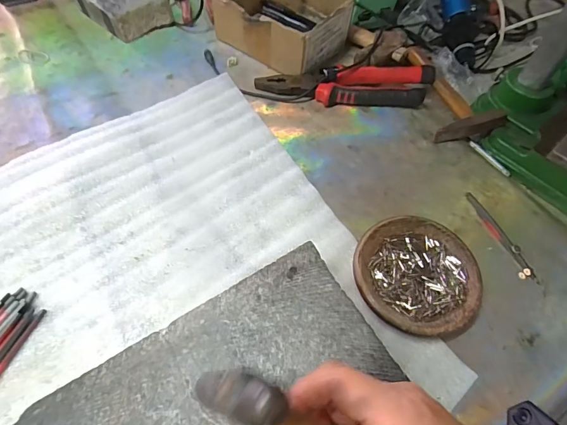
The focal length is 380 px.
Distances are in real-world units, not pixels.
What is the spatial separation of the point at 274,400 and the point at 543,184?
423 millimetres

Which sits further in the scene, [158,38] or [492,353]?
[158,38]

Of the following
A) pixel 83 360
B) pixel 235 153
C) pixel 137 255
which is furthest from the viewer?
pixel 235 153

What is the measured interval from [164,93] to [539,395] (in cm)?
49.8

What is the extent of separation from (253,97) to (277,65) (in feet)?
0.222

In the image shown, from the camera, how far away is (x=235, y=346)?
0.254 m

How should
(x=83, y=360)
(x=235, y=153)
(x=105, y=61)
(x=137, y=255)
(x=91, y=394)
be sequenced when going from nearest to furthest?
(x=91, y=394), (x=83, y=360), (x=137, y=255), (x=235, y=153), (x=105, y=61)

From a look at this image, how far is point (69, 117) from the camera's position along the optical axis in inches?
17.70

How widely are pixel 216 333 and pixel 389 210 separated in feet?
0.745

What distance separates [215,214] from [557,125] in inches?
15.95

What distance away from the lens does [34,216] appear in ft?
1.182

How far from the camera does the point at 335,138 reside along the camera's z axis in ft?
1.475

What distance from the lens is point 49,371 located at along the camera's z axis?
11.40 inches

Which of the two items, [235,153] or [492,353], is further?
[235,153]

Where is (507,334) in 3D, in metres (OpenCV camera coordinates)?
(0.196, 0.107, 0.330)

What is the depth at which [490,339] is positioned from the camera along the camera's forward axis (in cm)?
32.8

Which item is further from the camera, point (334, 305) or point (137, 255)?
point (137, 255)

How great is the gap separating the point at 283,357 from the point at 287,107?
32.0 cm

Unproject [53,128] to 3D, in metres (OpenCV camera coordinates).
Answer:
(-0.267, -0.097, 0.439)

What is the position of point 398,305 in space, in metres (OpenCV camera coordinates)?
(0.100, 0.081, 0.327)

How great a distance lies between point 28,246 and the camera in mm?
346

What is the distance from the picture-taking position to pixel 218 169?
1.347 ft

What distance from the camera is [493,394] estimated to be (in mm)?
301
